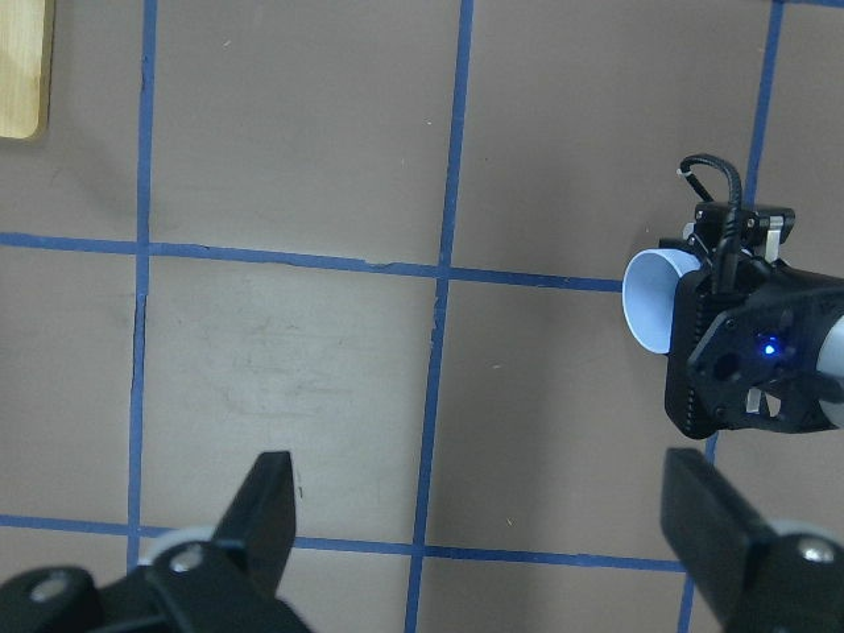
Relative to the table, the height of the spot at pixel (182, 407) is 0.0 cm.
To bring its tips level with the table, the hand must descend 34.1 cm.
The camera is 49.4 cm above the table.
